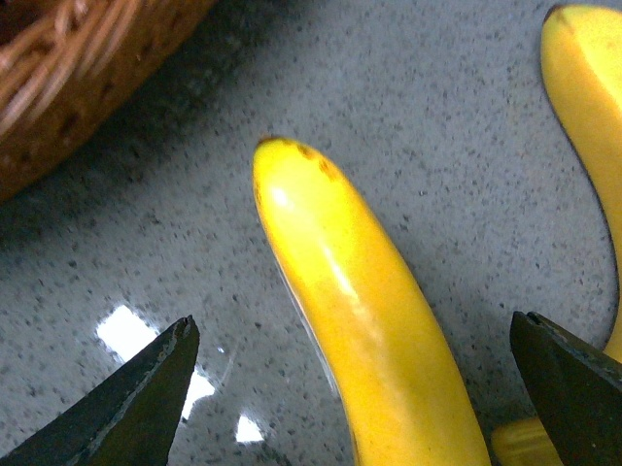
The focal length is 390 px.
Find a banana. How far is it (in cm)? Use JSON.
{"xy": [357, 293], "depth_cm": 11.5}
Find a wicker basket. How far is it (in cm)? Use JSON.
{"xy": [79, 60], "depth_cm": 9.8}
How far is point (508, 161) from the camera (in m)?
0.173
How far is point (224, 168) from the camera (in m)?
0.166
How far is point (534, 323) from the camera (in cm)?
9.2
